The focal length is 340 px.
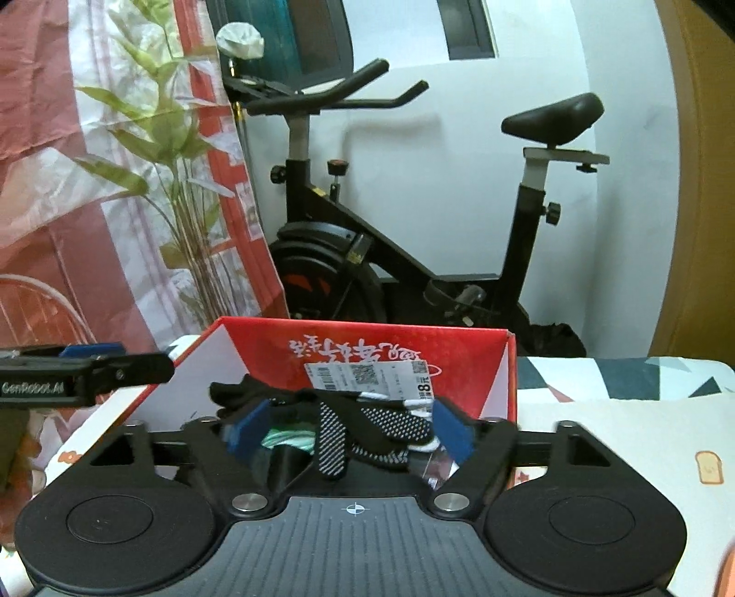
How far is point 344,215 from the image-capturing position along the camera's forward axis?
33.04 inches

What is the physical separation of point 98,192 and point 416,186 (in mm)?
855

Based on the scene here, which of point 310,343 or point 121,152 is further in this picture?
point 121,152

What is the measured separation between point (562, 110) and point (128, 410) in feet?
2.59

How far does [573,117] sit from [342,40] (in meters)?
0.88

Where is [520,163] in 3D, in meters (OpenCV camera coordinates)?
(0.480, -0.446, 0.823)

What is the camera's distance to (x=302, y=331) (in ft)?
1.07

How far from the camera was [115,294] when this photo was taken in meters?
0.48

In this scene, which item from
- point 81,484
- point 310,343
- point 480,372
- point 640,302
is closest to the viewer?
point 81,484

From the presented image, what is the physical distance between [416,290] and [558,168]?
572 mm

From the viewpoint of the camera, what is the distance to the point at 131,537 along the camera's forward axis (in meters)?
0.04

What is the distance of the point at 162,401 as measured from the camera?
0.924 feet

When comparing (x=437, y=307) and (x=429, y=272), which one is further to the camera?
(x=429, y=272)

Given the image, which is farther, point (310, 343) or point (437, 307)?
point (437, 307)

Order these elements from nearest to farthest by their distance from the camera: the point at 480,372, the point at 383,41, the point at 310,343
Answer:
1. the point at 480,372
2. the point at 310,343
3. the point at 383,41

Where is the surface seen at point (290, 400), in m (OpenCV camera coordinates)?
(-0.053, 0.068, 0.279)

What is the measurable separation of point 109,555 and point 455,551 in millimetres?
60

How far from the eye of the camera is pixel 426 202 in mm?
997

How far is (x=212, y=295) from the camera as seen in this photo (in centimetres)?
69.2

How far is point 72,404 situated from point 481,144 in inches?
40.78

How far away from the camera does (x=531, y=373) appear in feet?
1.25

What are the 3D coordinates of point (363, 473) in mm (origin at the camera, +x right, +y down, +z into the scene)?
(7, 103, 213)

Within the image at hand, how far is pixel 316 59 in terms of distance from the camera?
1.00 m
